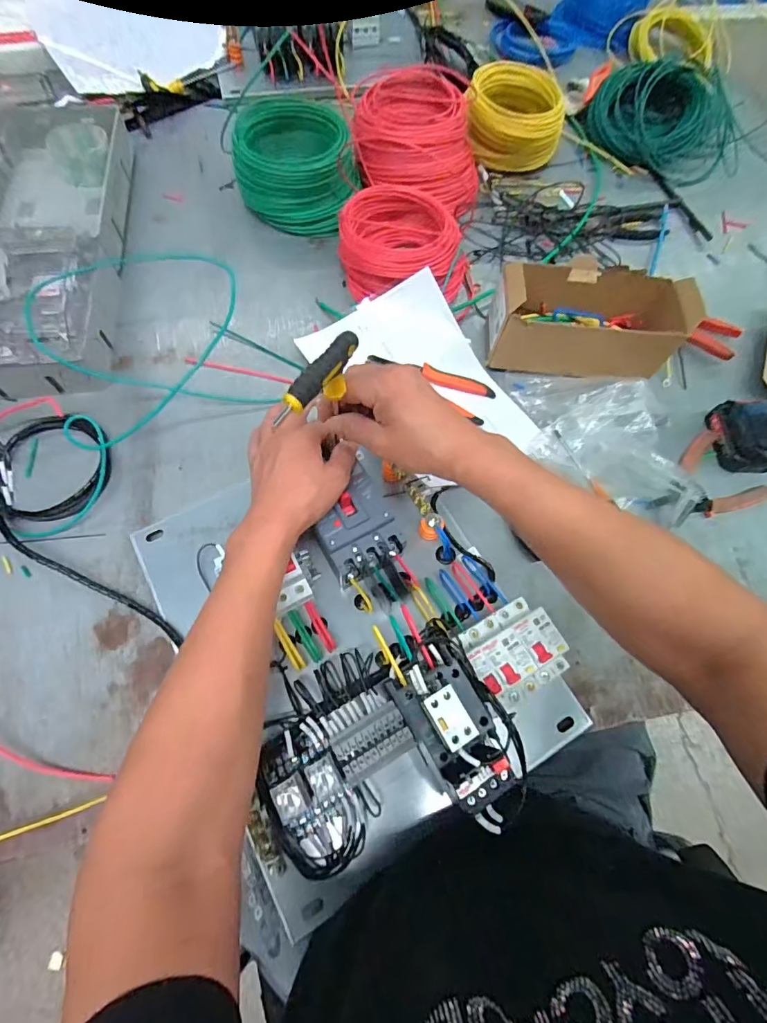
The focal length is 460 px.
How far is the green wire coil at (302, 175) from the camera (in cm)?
69.0
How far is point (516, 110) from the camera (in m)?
0.741
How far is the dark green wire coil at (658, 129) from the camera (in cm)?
79.7
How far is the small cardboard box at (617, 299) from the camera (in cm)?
60.9
